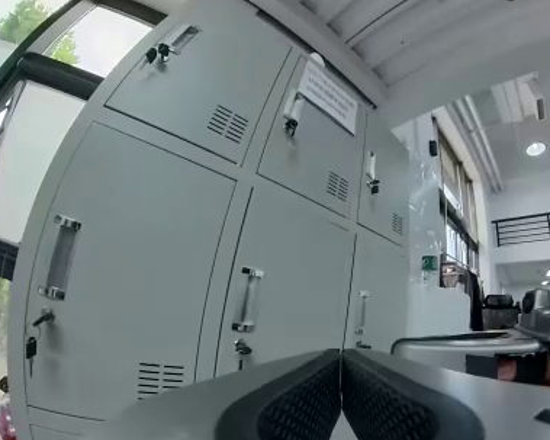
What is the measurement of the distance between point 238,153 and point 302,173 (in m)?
0.146

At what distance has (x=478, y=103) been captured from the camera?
115.71 inches

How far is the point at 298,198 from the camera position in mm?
463

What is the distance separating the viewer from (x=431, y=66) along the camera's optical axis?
1.160 m

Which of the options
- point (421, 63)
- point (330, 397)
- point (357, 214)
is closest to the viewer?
point (330, 397)

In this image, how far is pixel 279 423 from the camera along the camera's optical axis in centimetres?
5.7

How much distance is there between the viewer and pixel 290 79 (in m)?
0.520

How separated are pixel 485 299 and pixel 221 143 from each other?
277.1 centimetres

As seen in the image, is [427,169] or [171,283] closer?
[171,283]

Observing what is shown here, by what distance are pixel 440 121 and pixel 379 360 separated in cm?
477.0

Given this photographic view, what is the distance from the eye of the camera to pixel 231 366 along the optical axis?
1.067 feet

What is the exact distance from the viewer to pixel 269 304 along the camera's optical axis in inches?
15.09

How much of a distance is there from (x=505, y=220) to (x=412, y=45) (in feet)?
17.605

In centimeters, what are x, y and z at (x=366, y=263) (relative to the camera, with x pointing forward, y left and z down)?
(53.0, -23.7, 11.4)

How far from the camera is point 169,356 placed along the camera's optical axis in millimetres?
290

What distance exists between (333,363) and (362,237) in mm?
499

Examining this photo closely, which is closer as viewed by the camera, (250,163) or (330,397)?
(330,397)

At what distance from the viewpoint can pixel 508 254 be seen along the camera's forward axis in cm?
323.4

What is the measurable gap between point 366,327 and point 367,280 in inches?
4.82

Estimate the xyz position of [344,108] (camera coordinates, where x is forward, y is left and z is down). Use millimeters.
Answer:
(609, -195, -343)

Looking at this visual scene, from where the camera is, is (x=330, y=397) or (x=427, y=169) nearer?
(x=330, y=397)

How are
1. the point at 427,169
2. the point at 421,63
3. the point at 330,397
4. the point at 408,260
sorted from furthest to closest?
the point at 421,63 → the point at 427,169 → the point at 408,260 → the point at 330,397

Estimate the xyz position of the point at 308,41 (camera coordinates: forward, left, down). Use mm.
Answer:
(1242, -152, -1174)
